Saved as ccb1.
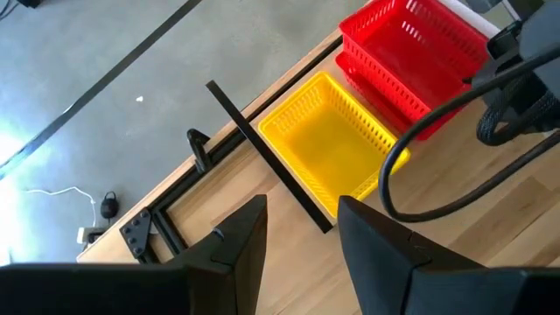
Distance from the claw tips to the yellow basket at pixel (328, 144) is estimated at 30.0 cm.
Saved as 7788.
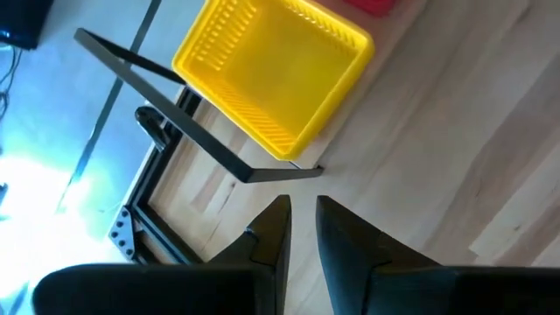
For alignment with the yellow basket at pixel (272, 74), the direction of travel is left.
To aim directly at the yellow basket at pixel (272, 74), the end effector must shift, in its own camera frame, up.
